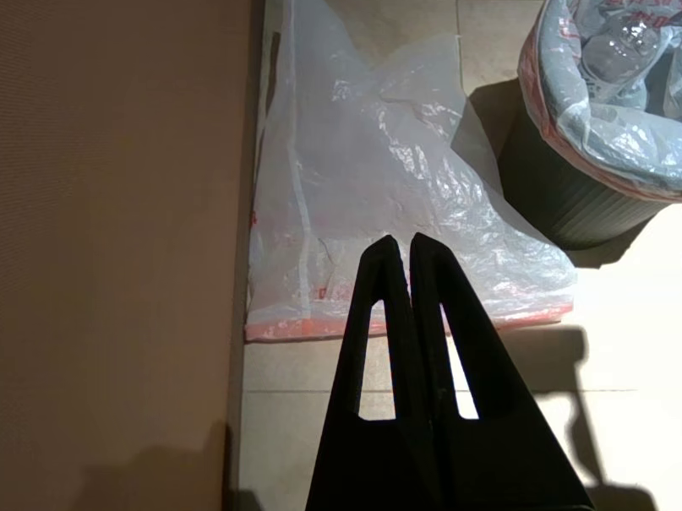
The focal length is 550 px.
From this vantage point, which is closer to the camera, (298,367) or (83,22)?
(83,22)

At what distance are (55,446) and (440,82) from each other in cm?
66.1

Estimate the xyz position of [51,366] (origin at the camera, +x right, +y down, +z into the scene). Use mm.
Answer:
(-142, 55, 277)

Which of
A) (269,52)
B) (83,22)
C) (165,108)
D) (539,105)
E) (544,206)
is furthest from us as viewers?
(269,52)

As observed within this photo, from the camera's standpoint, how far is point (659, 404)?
68.9cm

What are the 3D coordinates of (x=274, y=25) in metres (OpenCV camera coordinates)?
(-0.105, -0.357, 0.887)

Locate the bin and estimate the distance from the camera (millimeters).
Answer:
(559, 212), 659 millimeters

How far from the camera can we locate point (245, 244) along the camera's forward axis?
0.717 metres

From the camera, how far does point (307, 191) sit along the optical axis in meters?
0.700

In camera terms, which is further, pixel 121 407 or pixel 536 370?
pixel 536 370

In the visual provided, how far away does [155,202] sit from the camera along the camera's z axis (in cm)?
40.4

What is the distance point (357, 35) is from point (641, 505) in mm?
774

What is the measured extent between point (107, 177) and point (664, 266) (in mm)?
708

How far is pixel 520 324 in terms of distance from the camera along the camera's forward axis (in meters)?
0.718

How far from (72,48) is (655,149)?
0.449 m

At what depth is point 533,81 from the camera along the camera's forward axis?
1.674 feet

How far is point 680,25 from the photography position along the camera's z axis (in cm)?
57.9

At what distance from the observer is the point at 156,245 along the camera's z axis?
0.404m
